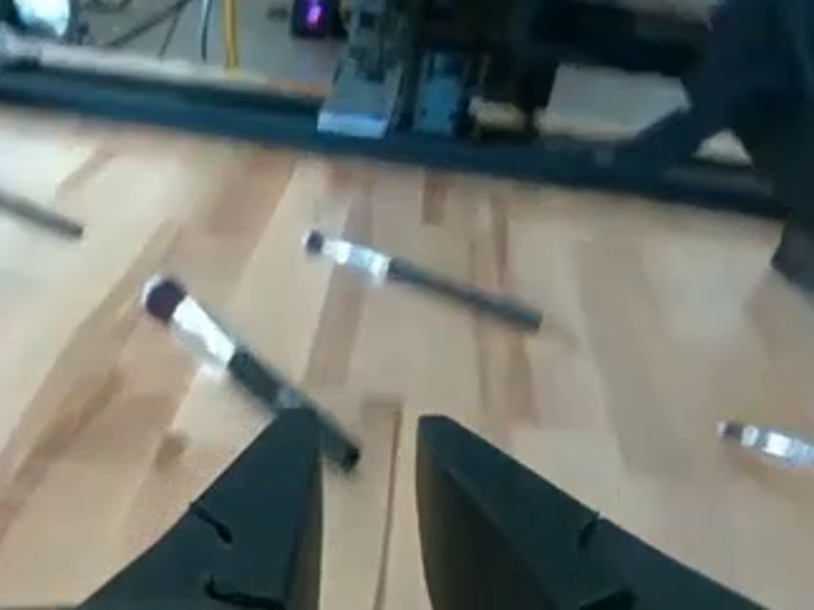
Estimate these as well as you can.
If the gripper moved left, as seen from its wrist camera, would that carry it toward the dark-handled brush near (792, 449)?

no

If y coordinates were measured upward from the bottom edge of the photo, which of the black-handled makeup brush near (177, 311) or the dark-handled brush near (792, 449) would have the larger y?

the black-handled makeup brush

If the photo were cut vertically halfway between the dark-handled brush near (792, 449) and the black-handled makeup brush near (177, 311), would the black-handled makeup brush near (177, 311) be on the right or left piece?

left

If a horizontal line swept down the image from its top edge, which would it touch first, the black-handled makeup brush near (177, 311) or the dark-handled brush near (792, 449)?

the black-handled makeup brush

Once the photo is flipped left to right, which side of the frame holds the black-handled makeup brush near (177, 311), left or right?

right

